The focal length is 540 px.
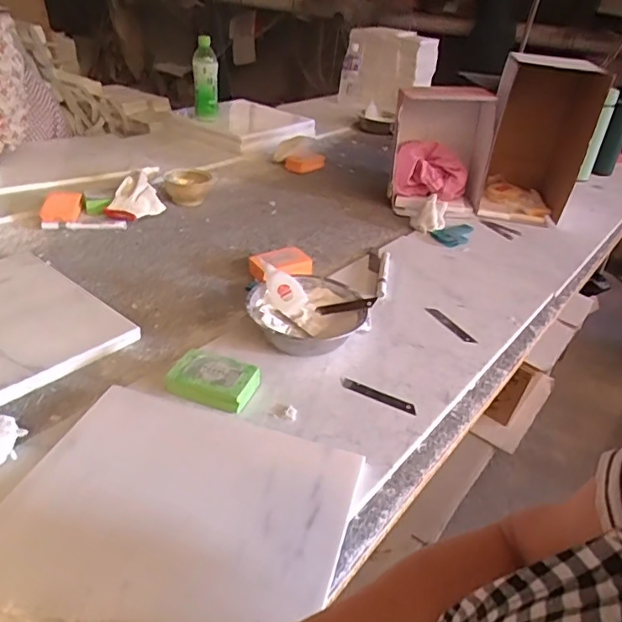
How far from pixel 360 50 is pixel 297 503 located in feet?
7.13

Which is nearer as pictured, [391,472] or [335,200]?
[391,472]

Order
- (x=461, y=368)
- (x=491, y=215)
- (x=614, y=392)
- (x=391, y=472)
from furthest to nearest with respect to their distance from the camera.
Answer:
(x=614, y=392)
(x=491, y=215)
(x=461, y=368)
(x=391, y=472)

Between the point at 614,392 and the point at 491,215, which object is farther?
the point at 614,392

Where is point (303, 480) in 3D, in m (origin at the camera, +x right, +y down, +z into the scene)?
(-0.008, 0.167, 0.531)

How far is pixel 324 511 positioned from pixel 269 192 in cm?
86.8

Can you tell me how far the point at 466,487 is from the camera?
4.595 feet

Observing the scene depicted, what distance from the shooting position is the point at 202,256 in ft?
3.11

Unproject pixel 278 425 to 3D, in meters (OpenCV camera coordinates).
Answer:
(-0.037, 0.131, 0.617)

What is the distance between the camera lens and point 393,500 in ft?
1.82

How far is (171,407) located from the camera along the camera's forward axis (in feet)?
2.00

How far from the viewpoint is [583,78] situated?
1.05m

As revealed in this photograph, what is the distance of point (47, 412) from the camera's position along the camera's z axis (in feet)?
2.00

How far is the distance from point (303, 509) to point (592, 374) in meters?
1.68

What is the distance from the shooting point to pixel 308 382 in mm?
677

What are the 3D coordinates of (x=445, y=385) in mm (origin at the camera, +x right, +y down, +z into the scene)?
(175, 96, 698)

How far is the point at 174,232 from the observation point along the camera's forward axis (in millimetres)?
1017

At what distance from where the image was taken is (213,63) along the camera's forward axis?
143.0 cm

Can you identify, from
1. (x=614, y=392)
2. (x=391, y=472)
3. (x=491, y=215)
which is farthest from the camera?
(x=614, y=392)

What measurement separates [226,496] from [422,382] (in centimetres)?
29.7

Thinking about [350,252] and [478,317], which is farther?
[350,252]

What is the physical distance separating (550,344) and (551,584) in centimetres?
135.9

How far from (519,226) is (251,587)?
976 millimetres
